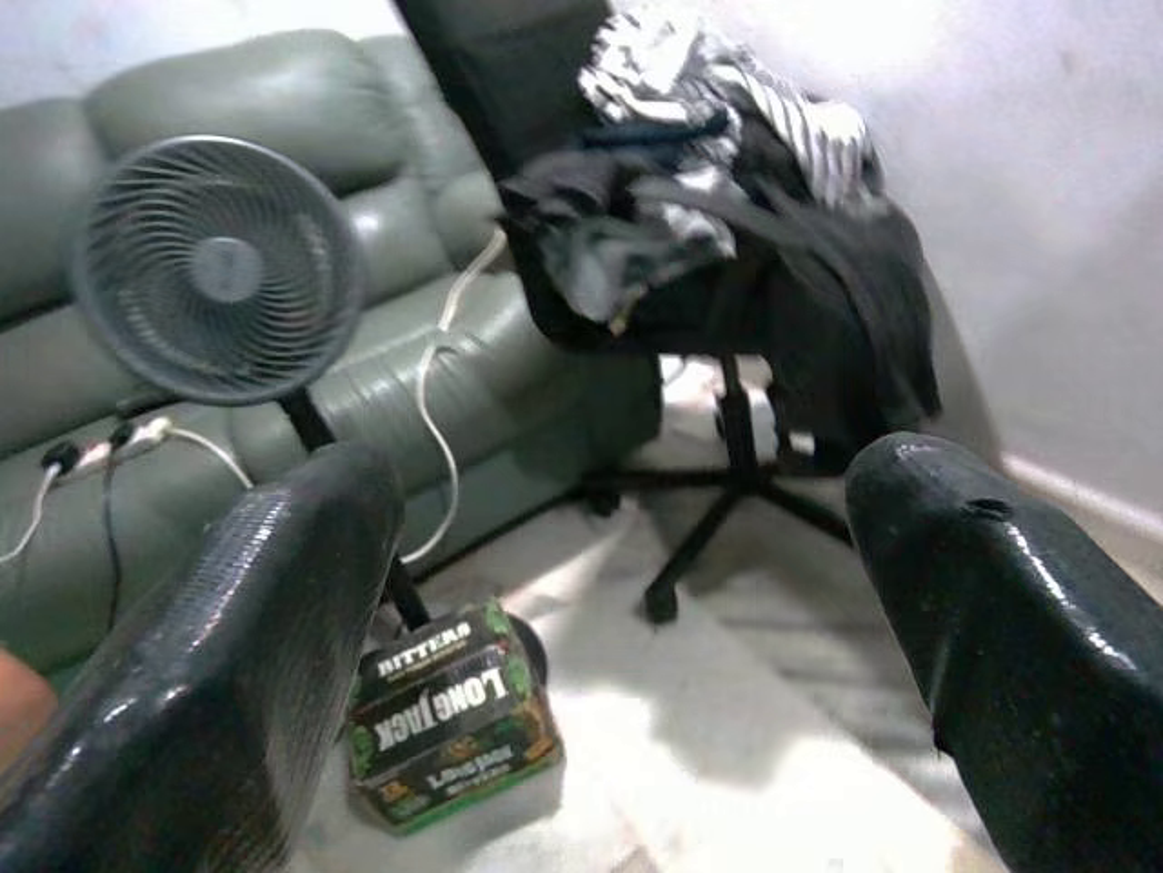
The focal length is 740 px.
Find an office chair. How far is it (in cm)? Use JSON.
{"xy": [727, 273], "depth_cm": 80.4}
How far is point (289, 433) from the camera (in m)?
0.956
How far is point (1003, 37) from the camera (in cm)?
89.7
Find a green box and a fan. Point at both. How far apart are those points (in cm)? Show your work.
Green box: pixel (446, 721), depth ≈ 84.2 cm
Fan: pixel (220, 273), depth ≈ 65.7 cm
Offset across the image ≈ 49.9 cm
Depth offset = 84.2 − 65.7 = 18.5 cm
Total distance = √(offset across the image² + depth offset²) = √(49.9² + 18.5²) = 53.2 cm
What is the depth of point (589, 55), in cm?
95.5
